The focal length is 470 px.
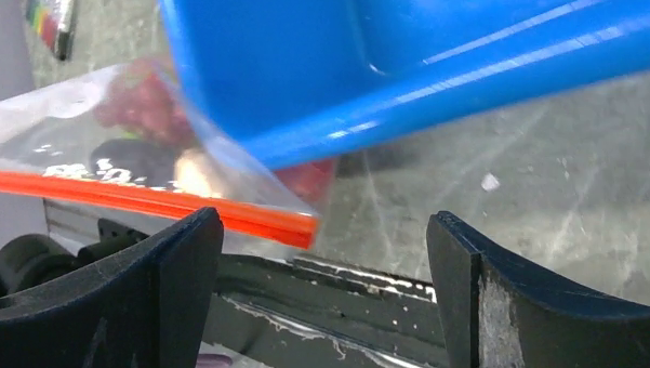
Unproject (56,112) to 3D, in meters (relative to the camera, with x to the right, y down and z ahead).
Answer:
(-0.121, -0.033, 0.215)

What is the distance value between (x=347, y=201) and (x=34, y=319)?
29.0 cm

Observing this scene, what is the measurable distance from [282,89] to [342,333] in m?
0.216

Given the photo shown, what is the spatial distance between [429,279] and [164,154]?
199mm

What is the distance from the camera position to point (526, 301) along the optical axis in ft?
0.243

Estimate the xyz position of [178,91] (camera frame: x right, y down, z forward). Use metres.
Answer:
(-0.068, -0.043, 0.219)

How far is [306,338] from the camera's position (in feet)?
1.315

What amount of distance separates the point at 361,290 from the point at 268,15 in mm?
210

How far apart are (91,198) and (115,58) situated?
39.7 cm

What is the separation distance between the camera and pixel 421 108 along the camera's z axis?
156 millimetres

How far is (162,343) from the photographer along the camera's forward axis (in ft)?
0.343

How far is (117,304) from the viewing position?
0.084 meters

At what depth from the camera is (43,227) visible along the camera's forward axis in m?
0.748

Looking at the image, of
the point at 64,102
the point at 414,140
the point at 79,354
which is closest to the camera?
the point at 79,354

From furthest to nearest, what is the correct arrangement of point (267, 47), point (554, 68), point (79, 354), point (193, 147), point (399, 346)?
point (399, 346), point (267, 47), point (193, 147), point (554, 68), point (79, 354)

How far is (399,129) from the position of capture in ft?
0.544

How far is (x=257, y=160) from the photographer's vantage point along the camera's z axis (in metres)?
0.203

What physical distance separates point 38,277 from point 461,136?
1.284ft

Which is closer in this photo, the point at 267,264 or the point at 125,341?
the point at 125,341

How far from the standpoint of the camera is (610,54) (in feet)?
0.392

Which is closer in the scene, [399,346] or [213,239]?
[213,239]

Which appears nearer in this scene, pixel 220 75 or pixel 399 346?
pixel 220 75

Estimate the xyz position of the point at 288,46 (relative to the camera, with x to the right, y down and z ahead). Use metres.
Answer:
(-0.020, -0.076, 0.255)
